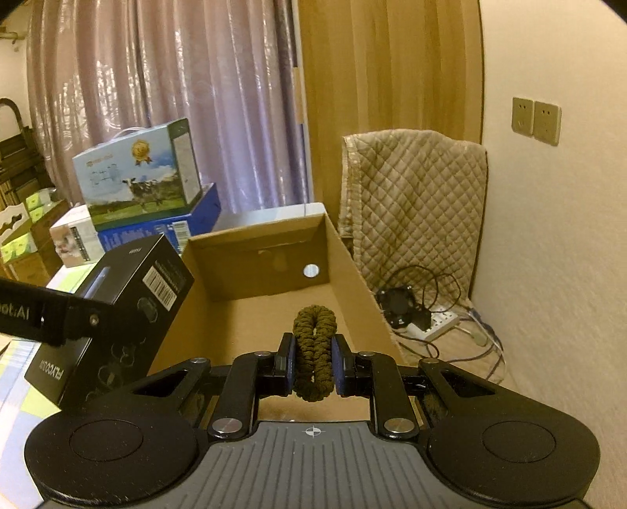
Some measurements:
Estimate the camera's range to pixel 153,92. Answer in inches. About 47.5 in.
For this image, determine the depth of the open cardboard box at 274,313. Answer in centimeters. About 45.2 cm.
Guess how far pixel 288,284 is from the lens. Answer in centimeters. About 48.3 cm.
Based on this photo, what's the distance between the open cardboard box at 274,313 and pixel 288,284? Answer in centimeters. About 5.8 cm.
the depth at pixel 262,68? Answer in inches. About 47.0 in.
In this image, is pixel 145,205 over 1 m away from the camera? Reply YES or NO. NO.
